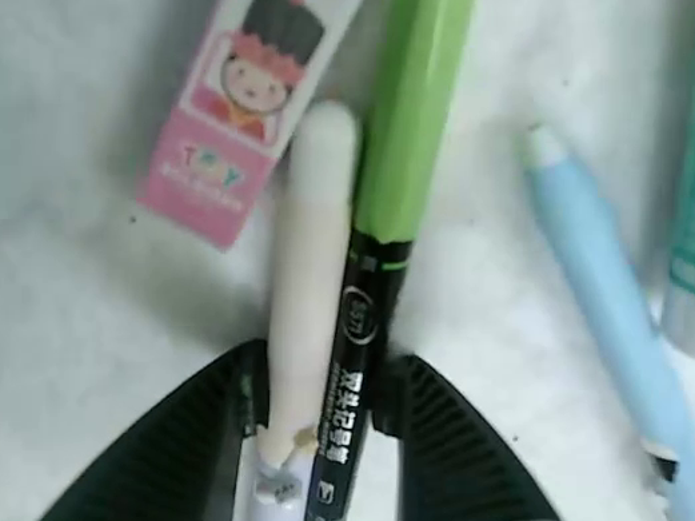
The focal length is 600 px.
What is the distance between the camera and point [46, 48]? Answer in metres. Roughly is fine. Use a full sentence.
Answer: From the viewpoint of this photo, point [46, 48] is 0.10 m away.
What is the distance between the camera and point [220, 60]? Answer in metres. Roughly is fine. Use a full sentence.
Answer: From the viewpoint of this photo, point [220, 60] is 0.09 m away.
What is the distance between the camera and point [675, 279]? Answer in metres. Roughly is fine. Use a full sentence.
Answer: From the viewpoint of this photo, point [675, 279] is 0.11 m away.
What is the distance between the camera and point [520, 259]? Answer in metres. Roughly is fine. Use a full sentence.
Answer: From the viewpoint of this photo, point [520, 259] is 0.12 m away.
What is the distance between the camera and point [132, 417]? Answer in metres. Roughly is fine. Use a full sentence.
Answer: From the viewpoint of this photo, point [132, 417] is 0.14 m away.
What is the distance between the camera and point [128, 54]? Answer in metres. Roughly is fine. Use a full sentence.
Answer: From the viewpoint of this photo, point [128, 54] is 0.10 m away.
